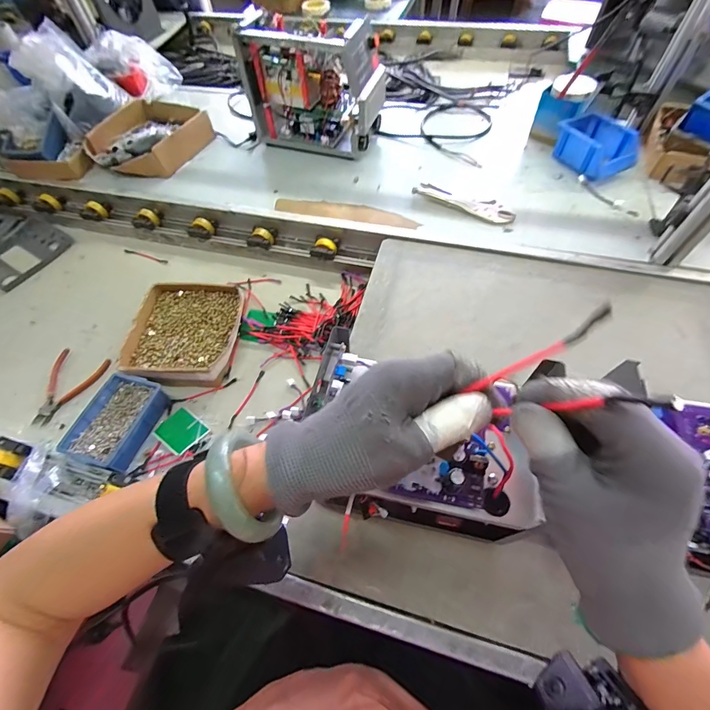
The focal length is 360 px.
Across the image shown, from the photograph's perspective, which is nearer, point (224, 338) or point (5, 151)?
point (224, 338)

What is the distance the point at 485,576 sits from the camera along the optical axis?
0.42 m

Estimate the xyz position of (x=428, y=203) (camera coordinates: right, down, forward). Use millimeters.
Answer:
(157, -321, 765)

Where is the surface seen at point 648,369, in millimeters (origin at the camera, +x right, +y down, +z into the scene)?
(452, 22, 555)

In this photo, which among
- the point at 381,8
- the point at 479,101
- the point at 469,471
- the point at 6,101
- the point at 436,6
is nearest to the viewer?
the point at 469,471

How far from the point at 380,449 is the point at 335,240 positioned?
653mm

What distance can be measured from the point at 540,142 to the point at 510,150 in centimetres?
7.0

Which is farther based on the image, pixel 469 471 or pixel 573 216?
pixel 573 216

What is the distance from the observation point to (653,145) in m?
0.81

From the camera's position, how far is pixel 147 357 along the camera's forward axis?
2.203 ft

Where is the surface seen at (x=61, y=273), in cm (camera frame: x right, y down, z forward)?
(-69.5, -19.2, 85.3)

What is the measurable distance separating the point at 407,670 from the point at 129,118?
1.33 meters

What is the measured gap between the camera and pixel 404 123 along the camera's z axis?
952 mm

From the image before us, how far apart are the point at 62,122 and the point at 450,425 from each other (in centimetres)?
117.0

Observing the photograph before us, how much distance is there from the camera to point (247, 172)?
0.92 meters

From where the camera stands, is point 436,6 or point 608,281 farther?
point 436,6

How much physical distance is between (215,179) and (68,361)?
1.791 feet

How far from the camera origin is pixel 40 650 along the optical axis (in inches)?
8.45

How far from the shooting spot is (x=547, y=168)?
823 millimetres

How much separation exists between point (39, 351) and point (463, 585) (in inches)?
35.22

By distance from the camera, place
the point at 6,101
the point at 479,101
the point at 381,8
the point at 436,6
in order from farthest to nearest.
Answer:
the point at 436,6
the point at 381,8
the point at 479,101
the point at 6,101

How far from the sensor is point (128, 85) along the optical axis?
98.1 cm

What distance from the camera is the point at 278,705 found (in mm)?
381
